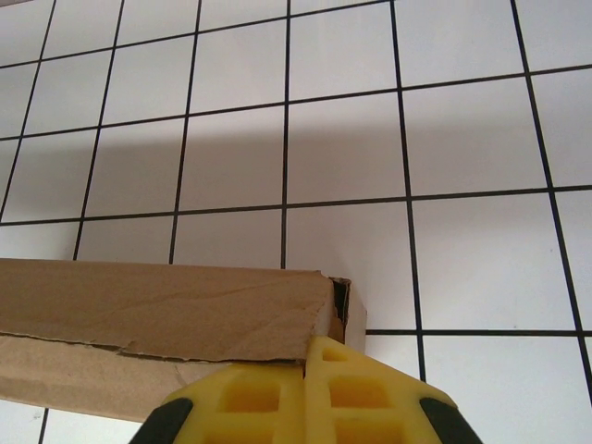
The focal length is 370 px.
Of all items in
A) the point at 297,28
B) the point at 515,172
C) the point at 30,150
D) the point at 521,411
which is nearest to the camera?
the point at 521,411

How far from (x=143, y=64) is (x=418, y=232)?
1.079 feet

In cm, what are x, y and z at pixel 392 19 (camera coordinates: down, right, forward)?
(-18.9, 8.9, 33.3)

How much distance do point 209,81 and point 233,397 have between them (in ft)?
1.135

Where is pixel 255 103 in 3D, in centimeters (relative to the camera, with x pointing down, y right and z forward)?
(-11.4, -3.7, 34.0)

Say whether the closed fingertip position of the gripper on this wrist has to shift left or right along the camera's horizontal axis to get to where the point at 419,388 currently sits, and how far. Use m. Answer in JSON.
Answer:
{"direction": "right", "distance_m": 0.020}

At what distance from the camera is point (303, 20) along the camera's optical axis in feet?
1.166

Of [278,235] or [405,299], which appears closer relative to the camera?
[405,299]

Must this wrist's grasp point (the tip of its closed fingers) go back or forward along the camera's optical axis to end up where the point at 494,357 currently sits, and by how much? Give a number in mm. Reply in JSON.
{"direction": "forward", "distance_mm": 148}

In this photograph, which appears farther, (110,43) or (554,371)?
(110,43)

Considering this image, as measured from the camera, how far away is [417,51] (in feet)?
1.045

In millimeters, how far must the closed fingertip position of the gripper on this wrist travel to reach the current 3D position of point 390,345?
183

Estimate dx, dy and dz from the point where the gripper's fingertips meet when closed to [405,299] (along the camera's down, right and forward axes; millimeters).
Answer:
(19, 77, 171)

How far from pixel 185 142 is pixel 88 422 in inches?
9.82

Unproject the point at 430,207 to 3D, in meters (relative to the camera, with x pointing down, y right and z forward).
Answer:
(-0.014, 0.103, 0.278)

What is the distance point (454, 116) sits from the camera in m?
0.295

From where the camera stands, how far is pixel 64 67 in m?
0.411

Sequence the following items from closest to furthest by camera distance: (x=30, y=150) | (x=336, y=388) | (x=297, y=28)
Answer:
(x=336, y=388), (x=297, y=28), (x=30, y=150)

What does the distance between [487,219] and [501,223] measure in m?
0.010

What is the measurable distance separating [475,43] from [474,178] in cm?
12.5

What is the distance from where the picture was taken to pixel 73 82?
0.401m

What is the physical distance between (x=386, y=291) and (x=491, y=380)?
8.7 centimetres

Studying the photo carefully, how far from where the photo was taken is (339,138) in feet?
1.021

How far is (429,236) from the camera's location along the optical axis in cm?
27.2

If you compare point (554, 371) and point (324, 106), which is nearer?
point (554, 371)

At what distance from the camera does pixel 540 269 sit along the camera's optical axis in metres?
0.250

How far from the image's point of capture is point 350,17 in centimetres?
34.4
